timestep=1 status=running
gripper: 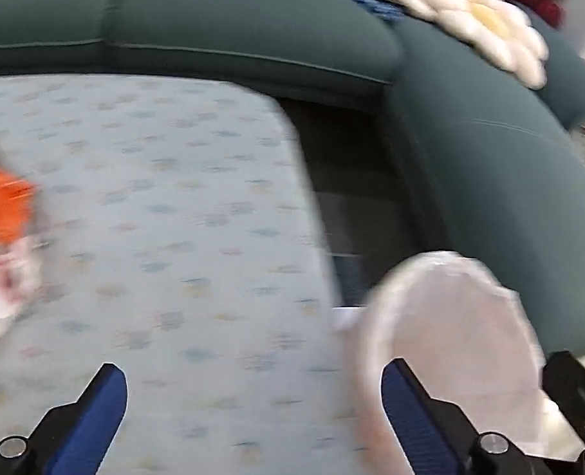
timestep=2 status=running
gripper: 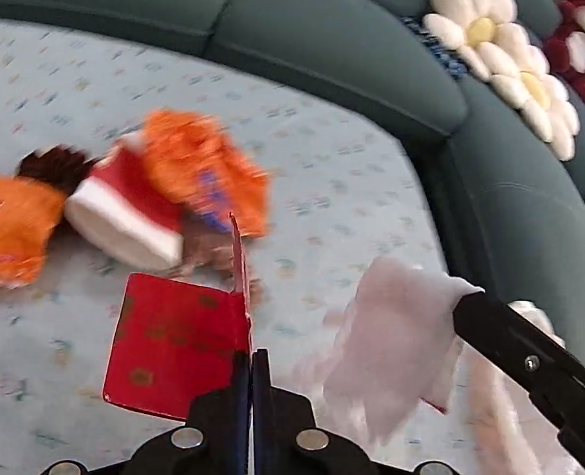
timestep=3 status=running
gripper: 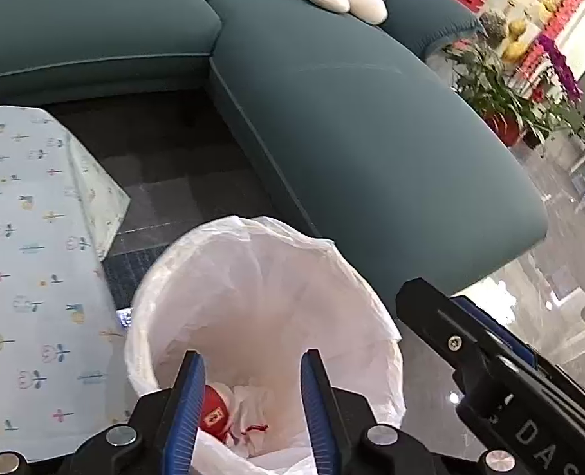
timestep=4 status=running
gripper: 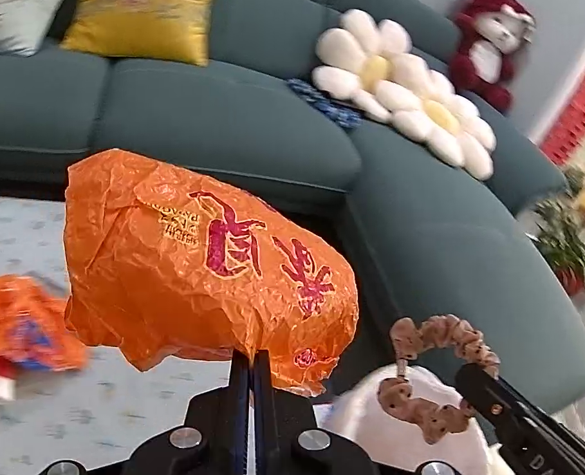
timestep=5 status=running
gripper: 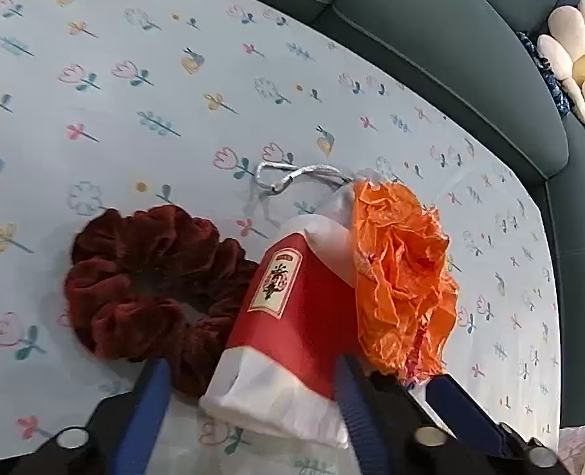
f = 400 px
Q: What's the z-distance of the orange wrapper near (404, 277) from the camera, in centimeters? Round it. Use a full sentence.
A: The range from the camera to the orange wrapper near (404, 277) is 16 centimeters.
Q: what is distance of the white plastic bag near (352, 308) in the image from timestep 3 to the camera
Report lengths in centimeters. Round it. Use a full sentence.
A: Looking through the camera, the white plastic bag near (352, 308) in the image from timestep 3 is about 42 centimeters away.
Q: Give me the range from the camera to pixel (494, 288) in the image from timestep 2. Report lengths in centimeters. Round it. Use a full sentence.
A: Seen from the camera, pixel (494, 288) in the image from timestep 2 lies at a depth of 78 centimeters.
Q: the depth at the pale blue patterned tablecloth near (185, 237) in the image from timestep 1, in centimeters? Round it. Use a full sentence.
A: The pale blue patterned tablecloth near (185, 237) in the image from timestep 1 is at a depth of 34 centimeters.
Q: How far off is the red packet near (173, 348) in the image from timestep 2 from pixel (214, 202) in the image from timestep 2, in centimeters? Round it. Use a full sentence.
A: Pixel (214, 202) in the image from timestep 2 and the red packet near (173, 348) in the image from timestep 2 are 17 centimeters apart.
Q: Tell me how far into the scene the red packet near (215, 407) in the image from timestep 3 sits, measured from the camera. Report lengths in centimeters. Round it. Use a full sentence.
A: The red packet near (215, 407) in the image from timestep 3 sits 43 centimeters from the camera.
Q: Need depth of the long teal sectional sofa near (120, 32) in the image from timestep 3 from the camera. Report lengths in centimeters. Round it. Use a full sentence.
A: Seen from the camera, the long teal sectional sofa near (120, 32) in the image from timestep 3 lies at a depth of 73 centimeters.
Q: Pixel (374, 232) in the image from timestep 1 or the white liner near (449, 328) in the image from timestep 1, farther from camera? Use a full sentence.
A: In terms of distance to the camera, between pixel (374, 232) in the image from timestep 1 and the white liner near (449, 328) in the image from timestep 1 the larger belongs to pixel (374, 232) in the image from timestep 1.
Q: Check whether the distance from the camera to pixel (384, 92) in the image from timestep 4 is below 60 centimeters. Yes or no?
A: no
